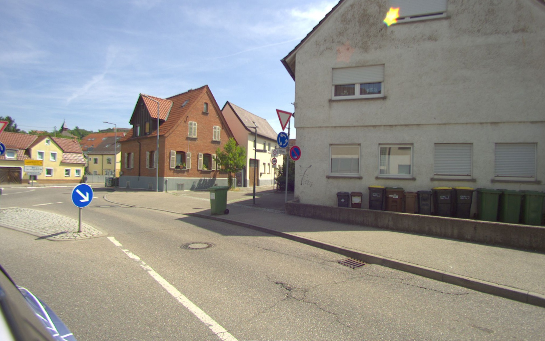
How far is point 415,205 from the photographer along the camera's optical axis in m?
10.00

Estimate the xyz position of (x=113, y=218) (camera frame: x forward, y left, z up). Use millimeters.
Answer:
(10735, 5875, -1805)

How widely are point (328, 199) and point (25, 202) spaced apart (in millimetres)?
16614

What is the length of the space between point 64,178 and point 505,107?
185 ft

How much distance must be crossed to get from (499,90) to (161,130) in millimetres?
24021

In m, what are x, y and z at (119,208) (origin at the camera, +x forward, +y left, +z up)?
(14.77, 7.79, -1.97)

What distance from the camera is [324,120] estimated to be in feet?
37.7

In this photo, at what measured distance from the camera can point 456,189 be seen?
9889 millimetres

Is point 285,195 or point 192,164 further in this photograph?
point 192,164

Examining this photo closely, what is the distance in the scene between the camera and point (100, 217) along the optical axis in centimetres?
1119

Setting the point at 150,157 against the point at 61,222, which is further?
the point at 150,157

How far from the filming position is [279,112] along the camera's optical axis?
34.0ft

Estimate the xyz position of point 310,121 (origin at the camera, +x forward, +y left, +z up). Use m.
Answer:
(11.65, -1.74, 1.91)

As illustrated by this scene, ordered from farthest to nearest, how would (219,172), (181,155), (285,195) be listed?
(219,172) > (181,155) > (285,195)

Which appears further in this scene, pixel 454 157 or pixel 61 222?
pixel 454 157

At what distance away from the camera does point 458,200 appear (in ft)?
32.1

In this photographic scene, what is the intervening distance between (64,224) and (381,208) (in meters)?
10.5

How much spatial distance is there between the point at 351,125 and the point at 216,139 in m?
18.8

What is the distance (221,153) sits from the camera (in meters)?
28.5

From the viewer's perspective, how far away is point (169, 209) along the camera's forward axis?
13998 millimetres

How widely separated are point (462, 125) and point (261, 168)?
2581 centimetres

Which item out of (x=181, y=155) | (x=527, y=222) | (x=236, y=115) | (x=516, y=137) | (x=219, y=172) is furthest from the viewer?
(x=236, y=115)

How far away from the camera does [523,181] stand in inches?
377
